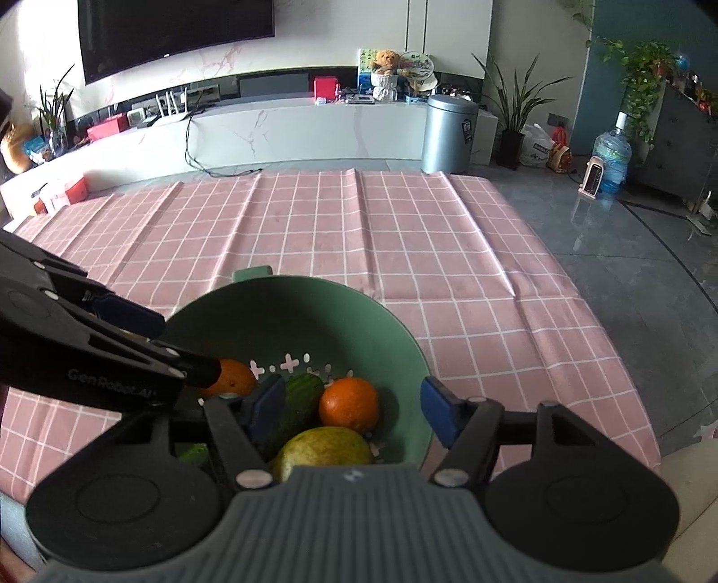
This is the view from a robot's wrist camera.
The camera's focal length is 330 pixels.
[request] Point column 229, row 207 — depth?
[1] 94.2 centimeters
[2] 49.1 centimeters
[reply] 2
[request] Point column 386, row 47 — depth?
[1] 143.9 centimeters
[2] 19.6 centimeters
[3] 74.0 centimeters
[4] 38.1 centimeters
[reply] 1
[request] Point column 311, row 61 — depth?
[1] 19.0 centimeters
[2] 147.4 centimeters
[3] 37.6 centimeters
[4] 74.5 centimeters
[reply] 2
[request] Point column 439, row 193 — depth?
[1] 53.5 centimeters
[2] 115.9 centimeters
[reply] 1
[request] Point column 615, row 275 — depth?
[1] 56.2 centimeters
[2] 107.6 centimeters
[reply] 2
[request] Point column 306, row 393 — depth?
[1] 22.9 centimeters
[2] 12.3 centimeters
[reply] 1
